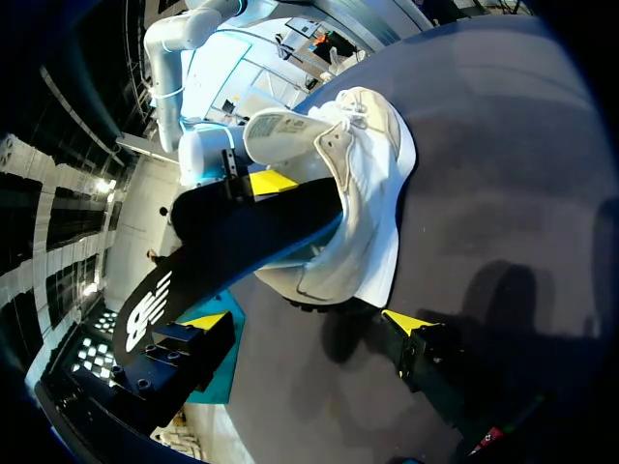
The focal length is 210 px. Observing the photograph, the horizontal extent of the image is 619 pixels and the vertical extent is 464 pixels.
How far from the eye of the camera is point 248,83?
2627mm

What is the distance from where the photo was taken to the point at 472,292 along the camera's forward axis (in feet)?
0.38

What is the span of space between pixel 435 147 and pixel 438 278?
13.7 centimetres

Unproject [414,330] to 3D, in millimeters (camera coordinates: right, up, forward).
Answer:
(44, -39, 70)

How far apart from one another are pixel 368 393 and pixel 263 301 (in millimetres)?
267

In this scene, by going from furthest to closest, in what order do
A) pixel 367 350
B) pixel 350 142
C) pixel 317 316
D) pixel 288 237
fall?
pixel 317 316 > pixel 367 350 > pixel 350 142 > pixel 288 237

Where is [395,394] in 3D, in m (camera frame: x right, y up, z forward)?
(0.079, -0.144, 0.132)

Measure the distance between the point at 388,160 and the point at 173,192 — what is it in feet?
23.86

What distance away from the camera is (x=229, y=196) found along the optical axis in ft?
0.73

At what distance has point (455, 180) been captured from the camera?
149 mm

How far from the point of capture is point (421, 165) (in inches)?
7.27

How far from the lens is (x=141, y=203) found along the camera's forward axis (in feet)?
16.85

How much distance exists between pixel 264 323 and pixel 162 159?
7539 mm

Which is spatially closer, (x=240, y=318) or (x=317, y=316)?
(x=317, y=316)

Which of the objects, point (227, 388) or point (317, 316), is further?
point (227, 388)

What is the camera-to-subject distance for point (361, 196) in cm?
15.4

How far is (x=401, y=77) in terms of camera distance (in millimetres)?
230

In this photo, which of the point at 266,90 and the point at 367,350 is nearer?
the point at 367,350

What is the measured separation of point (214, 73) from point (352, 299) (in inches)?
88.02

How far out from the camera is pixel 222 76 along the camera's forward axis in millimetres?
1412

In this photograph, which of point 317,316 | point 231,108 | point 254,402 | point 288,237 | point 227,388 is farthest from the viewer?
point 231,108

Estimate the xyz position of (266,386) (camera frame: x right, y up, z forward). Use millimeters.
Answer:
(-72, -263, 285)

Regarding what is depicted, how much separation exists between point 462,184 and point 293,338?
0.930 ft
